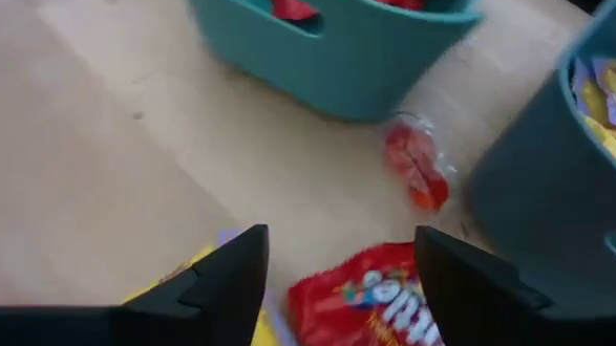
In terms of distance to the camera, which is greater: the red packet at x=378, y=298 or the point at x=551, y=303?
the red packet at x=378, y=298

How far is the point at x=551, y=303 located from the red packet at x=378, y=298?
71 mm

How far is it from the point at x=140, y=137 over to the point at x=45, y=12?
100 mm

